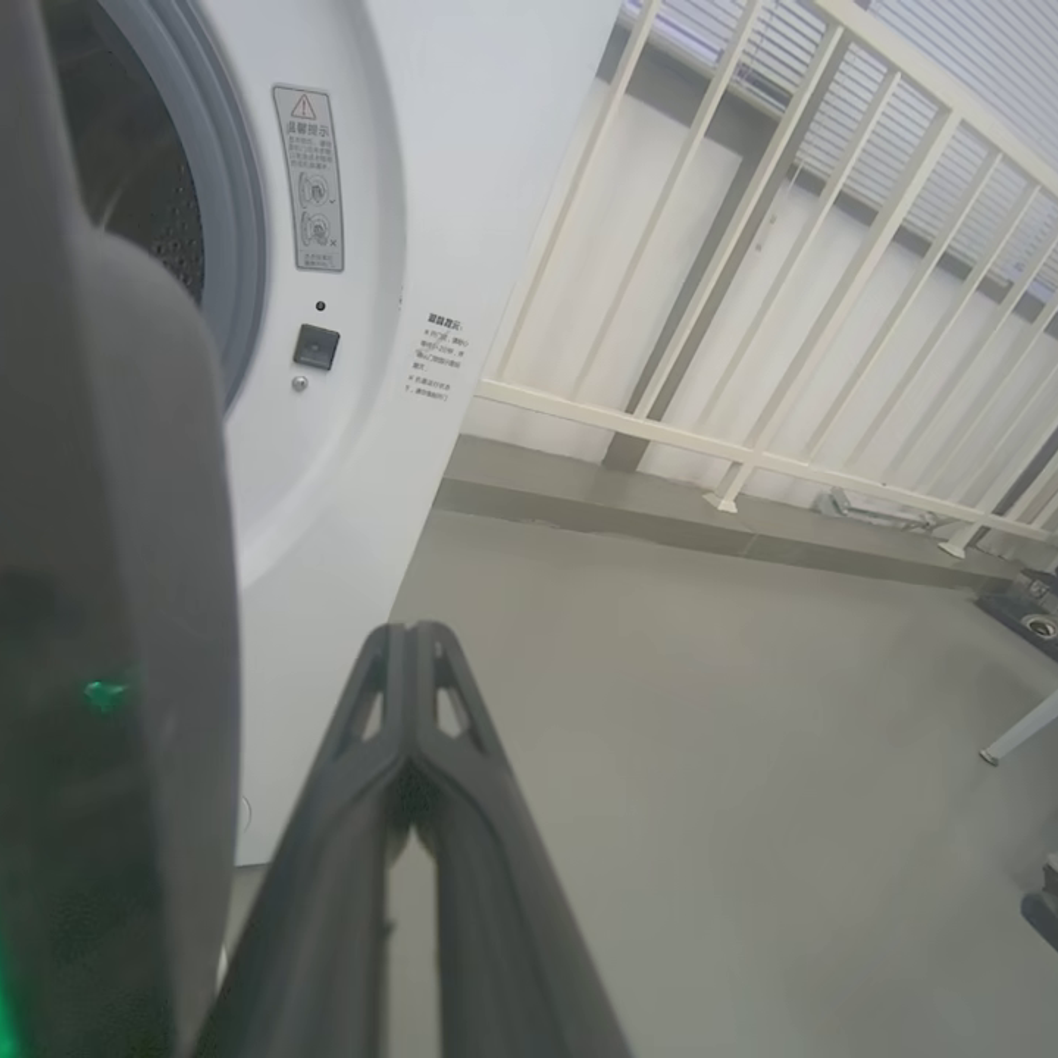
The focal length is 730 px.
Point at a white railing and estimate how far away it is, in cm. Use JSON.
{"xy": [930, 420], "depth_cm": 172.2}
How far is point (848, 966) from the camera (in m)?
0.71
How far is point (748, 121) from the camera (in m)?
1.23
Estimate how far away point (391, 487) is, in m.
0.41
